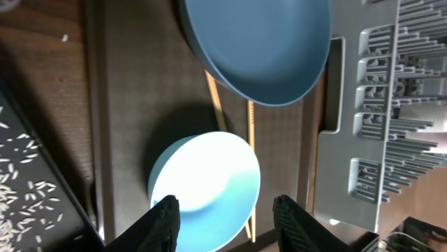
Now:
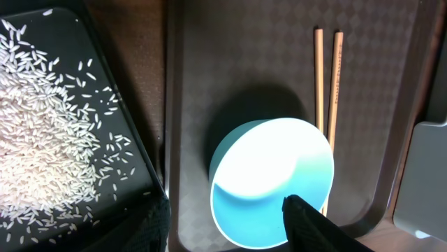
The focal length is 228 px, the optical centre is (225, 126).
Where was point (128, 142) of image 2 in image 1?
[53, 187]
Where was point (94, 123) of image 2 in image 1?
[8, 174]
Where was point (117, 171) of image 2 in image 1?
[41, 221]
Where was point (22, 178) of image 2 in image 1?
out of view
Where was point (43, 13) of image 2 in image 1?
out of view
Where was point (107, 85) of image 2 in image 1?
[23, 132]
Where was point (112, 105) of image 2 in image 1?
[30, 152]
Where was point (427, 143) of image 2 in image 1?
[327, 147]
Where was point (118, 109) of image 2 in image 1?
[38, 155]
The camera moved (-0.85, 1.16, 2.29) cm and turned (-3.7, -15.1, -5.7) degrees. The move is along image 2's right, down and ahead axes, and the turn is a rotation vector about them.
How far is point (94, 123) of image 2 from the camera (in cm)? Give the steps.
In image 1: (8, 174)
Lens distortion: small
Without the rotation = (8, 174) rotated by (3.7, 15.1, 5.7) degrees = (100, 137)
Shift in y = 137 − 123 = 14 px
Pixels from centre = 137 − 126 = 11 px
Depth = (focal length × move down − pixels from centre × move ahead) / shift = (228 × 1.16 − 11 × 2.29) / 14 = (264.48 − 25.19) / 14 = 239.29 / 14 = 17.1 cm
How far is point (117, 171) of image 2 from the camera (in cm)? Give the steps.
In image 1: (41, 221)
Lens distortion: small
Without the rotation = (41, 221) rotated by (3.7, 15.1, 5.7) degrees = (121, 179)
Shift in y = 179 − 171 = 8 px, too small to triangulate
Depth ≈ 19.0 cm
